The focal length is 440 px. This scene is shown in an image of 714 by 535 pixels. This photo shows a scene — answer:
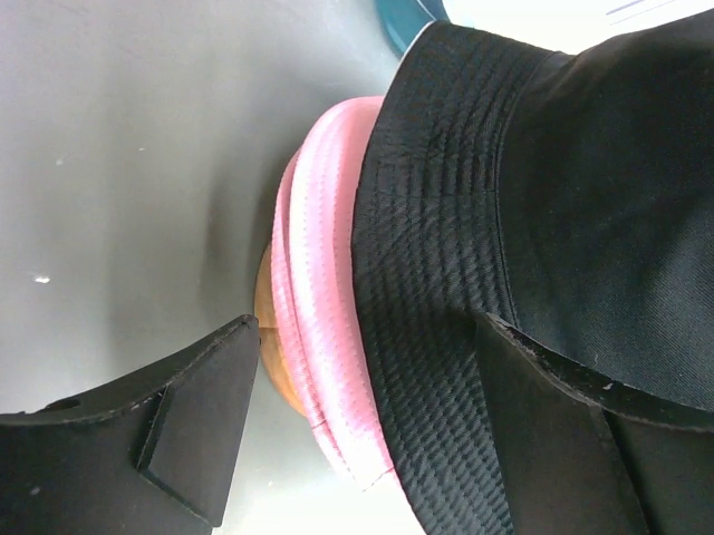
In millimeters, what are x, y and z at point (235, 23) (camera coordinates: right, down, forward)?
(-74, -142, 251)

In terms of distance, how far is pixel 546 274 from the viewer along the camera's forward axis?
153 mm

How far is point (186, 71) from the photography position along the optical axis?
0.225 metres

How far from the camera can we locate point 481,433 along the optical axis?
153 mm

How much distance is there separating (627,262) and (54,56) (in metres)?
0.235

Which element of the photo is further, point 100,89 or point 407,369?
point 100,89

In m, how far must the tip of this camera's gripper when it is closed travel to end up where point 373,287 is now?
0.017

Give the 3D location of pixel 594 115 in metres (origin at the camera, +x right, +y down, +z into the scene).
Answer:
(0.080, -0.053, 0.150)

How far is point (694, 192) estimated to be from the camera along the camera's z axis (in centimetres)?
12.9

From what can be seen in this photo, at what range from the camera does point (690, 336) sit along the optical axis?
130mm

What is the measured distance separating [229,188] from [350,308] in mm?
117

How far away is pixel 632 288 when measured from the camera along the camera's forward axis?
0.451 feet

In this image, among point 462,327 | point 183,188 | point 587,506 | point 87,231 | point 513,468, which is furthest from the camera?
point 183,188

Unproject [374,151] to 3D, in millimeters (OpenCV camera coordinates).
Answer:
(4, -45, 168)

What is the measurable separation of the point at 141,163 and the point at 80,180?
0.028m

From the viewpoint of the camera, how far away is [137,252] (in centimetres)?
20.0

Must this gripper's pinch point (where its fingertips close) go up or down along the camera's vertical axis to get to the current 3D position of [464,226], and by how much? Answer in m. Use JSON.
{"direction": "up", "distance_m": 0.034}

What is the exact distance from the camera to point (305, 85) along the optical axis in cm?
28.9

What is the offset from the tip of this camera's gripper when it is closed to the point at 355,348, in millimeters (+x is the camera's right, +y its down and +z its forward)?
(-4, 11, 15)

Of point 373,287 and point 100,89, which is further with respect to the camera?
point 100,89

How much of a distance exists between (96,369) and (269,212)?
0.400 ft

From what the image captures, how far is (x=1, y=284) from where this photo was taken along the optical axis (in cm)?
16.2

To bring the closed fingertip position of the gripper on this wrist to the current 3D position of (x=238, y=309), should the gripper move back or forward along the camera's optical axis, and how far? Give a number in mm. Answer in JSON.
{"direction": "forward", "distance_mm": 89}

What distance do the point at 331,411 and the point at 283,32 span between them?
0.239 m

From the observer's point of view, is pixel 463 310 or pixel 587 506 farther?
pixel 463 310

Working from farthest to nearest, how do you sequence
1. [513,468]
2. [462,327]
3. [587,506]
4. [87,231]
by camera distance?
[87,231] → [462,327] → [513,468] → [587,506]

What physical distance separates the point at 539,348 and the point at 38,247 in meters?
0.187
